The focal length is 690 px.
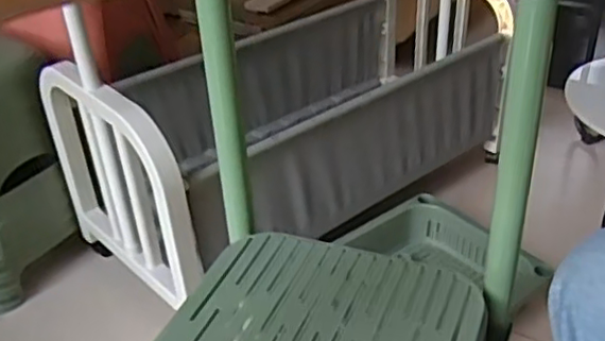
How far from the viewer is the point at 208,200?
92.5cm

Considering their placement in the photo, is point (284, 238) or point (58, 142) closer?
point (284, 238)

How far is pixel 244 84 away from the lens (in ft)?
4.474

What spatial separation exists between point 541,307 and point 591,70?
594mm

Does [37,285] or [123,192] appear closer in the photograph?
[123,192]

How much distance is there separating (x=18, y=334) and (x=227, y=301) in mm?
682

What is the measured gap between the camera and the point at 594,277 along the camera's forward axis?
48.8 centimetres

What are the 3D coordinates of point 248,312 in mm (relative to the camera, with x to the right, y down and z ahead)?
(-44, 119, 576)

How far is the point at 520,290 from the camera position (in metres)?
1.045

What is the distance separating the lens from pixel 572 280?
0.502 meters

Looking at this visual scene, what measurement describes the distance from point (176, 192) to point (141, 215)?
151mm

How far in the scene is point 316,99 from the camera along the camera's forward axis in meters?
1.520

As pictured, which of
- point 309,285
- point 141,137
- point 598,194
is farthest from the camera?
point 598,194

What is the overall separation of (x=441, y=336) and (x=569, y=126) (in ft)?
4.131

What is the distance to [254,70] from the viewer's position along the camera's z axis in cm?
135.4

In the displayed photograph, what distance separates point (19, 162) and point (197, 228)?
35.6cm

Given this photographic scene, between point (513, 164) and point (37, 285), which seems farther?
point (37, 285)

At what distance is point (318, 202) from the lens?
1.113 metres

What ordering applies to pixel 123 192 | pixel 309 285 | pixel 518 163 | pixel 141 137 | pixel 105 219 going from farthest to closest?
pixel 105 219
pixel 123 192
pixel 141 137
pixel 309 285
pixel 518 163

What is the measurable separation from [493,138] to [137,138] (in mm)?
806

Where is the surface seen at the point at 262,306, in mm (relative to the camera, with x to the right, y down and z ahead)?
(-33, 116, 583)

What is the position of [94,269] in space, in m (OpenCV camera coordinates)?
(-0.361, 0.174, 1.229)

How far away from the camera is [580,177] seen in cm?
153.3
